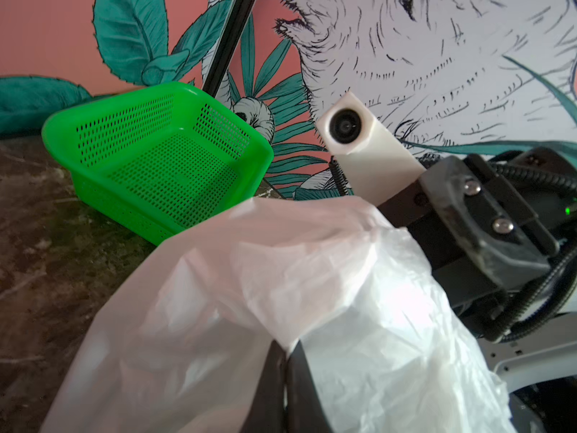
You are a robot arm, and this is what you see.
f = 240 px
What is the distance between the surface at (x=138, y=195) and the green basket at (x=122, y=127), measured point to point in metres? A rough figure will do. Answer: approximately 0.11 metres
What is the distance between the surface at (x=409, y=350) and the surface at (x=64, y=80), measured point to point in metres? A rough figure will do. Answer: approximately 0.58 metres
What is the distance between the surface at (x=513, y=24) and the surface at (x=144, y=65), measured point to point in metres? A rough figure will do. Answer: approximately 0.72 metres
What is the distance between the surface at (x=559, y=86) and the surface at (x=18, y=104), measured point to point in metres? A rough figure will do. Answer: approximately 0.92 metres
